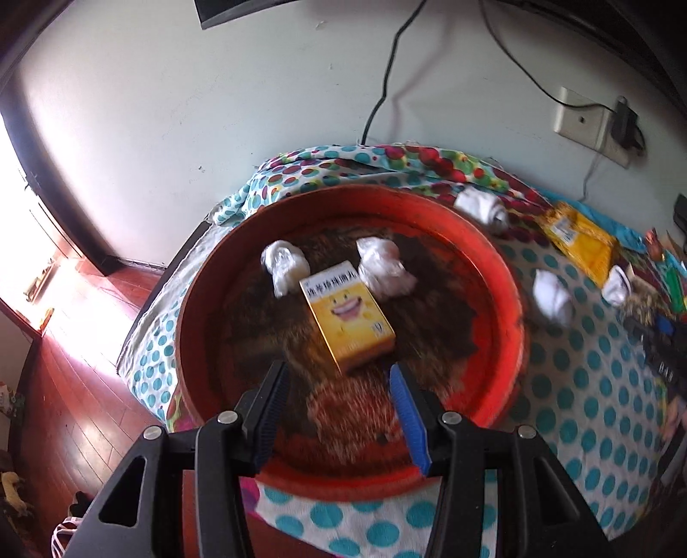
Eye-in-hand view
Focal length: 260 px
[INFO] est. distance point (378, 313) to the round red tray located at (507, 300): 120mm
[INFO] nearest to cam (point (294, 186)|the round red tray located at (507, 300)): the round red tray located at (507, 300)
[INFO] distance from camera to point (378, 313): 203mm
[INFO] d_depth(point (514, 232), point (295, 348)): 48mm
